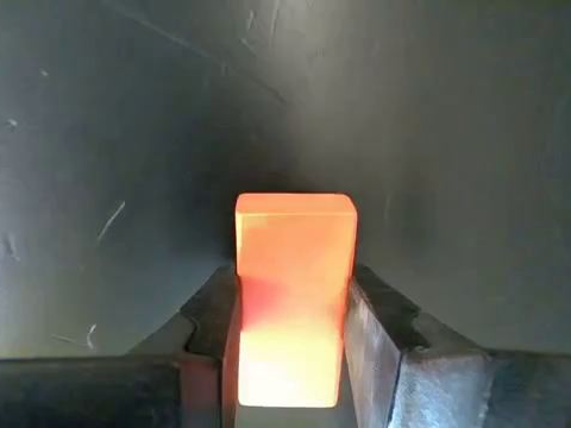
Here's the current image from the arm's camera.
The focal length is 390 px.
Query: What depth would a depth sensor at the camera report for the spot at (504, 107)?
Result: about 11.2 cm
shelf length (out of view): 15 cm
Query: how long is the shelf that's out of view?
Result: the shelf is 15 cm long.
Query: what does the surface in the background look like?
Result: dark, smooth and scuffed
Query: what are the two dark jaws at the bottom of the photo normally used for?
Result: they're used for gripping and holding things.
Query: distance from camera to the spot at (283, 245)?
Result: about 8.9 cm
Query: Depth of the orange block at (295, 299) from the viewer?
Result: about 9.3 cm
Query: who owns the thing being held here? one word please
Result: unknown
